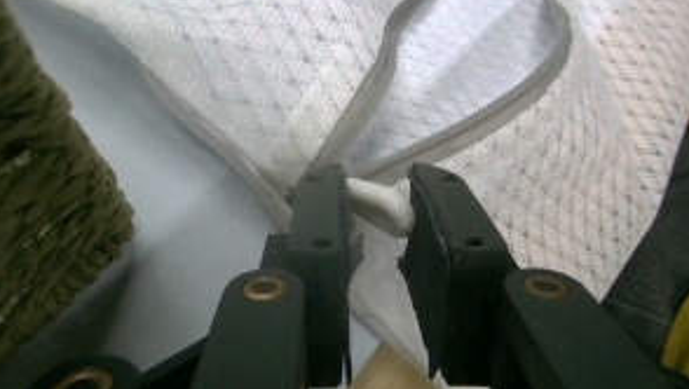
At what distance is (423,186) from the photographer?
3.79 inches

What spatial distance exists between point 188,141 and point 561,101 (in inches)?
4.40

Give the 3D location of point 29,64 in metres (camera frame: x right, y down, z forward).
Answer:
(-0.037, -0.015, 0.057)

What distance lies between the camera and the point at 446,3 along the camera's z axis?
0.577 feet

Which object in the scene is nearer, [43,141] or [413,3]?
[43,141]

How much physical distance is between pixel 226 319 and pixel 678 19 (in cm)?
20.3

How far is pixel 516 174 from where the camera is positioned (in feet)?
0.468

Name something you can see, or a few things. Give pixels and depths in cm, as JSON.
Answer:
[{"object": "zipper", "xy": [465, 118], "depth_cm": 14.9}]

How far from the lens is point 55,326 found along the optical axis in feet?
0.354

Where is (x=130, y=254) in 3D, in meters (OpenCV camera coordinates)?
(-0.050, 0.014, 0.117)

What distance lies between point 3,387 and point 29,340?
1.1 cm

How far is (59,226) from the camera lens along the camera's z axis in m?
0.086

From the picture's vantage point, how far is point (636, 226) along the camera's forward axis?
0.157 m

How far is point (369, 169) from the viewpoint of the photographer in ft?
0.414

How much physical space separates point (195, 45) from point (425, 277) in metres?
0.085

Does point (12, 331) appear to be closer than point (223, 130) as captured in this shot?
Yes

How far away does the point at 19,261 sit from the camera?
85 millimetres

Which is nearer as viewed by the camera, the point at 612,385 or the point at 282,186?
the point at 612,385
